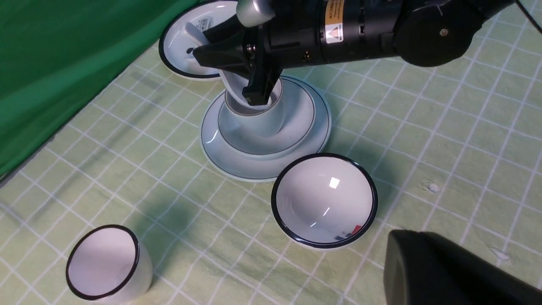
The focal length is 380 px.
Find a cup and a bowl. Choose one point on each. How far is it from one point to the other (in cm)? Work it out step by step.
Cup: at (110, 264), depth ≈ 42.2 cm
Bowl: at (324, 197), depth ≈ 44.4 cm
Gap in the image plane ≈ 24.8 cm
Depth gap = 44.4 − 42.2 = 2.2 cm
Straight-line distance = √(gap in the image plane² + depth gap²) = √(24.8² + 2.2²) = 24.9 cm
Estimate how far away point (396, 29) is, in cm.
30.2
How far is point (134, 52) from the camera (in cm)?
64.5
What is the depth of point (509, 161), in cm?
45.8
